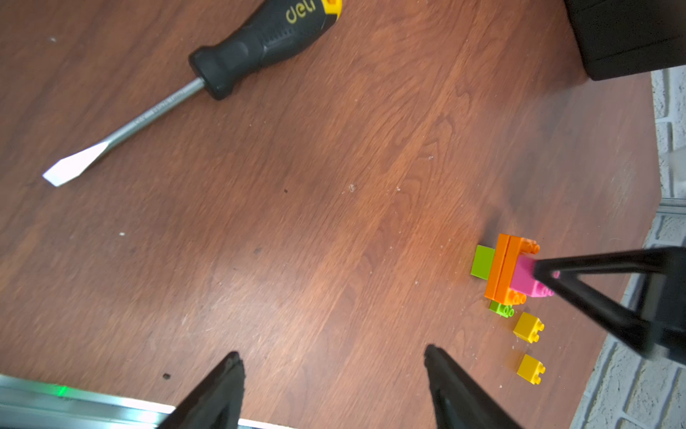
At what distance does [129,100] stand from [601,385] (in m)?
0.92

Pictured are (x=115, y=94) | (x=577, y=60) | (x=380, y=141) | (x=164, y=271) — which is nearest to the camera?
(x=115, y=94)

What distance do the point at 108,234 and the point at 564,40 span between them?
1.541ft

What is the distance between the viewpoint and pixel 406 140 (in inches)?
7.83

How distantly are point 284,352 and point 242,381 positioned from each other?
0.09 meters

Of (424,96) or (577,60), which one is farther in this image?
(577,60)

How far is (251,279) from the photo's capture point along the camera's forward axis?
157 millimetres

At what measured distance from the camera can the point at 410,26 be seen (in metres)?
0.18

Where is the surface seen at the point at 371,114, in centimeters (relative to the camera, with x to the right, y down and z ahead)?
(2.5, -7.3, 18.0)

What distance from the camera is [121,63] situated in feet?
0.37

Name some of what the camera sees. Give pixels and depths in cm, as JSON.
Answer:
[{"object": "screwdriver", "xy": [259, 41], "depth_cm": 11.9}]

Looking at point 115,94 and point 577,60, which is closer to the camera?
point 115,94

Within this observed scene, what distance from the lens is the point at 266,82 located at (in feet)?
0.47

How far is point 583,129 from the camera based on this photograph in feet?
1.13

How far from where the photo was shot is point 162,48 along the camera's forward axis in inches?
4.69

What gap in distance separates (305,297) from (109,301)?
0.11 metres

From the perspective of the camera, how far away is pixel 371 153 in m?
0.18

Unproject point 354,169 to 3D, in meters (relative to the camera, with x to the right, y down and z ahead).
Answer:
(0.012, -0.034, 0.180)
